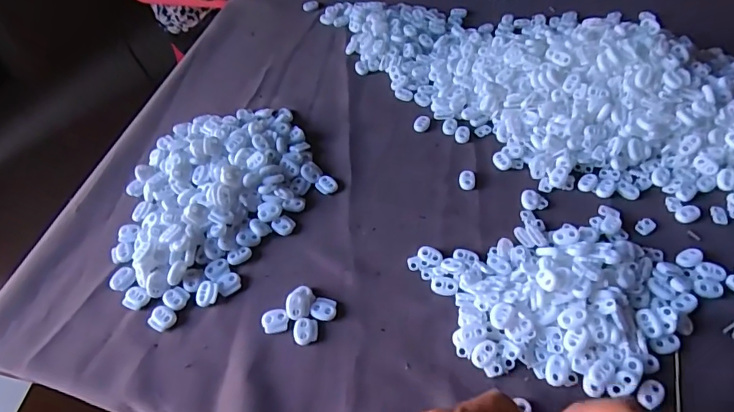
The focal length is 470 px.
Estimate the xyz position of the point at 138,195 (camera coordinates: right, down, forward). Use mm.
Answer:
(-234, -11, 480)

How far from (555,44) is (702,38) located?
0.752 feet

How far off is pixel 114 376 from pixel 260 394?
121mm

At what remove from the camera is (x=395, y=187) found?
0.471m

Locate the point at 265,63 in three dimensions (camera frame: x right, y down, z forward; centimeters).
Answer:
(-13.1, -18.4, 60.5)

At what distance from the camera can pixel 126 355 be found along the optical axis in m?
0.382

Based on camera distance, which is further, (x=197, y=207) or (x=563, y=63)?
(x=563, y=63)

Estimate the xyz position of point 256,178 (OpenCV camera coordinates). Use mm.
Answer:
(-109, -27, 461)

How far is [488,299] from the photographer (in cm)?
37.7

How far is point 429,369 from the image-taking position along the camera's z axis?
361mm

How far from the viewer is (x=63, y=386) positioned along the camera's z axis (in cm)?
37.1

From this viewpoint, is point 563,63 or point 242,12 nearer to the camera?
point 563,63

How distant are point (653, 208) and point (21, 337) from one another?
57.1 centimetres

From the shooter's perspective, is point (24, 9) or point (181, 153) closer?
point (181, 153)

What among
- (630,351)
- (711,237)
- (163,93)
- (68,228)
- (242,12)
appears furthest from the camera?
(242,12)

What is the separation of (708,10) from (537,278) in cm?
50.6

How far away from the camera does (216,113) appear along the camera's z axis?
540 millimetres

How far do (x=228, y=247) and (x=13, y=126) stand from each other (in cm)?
130.8

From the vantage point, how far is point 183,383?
0.366 m

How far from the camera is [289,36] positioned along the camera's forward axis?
0.641 m

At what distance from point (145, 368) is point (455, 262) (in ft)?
0.881

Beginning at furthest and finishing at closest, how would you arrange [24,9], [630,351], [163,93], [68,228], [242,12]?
[24,9] > [242,12] > [163,93] > [68,228] > [630,351]

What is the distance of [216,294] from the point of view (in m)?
0.405
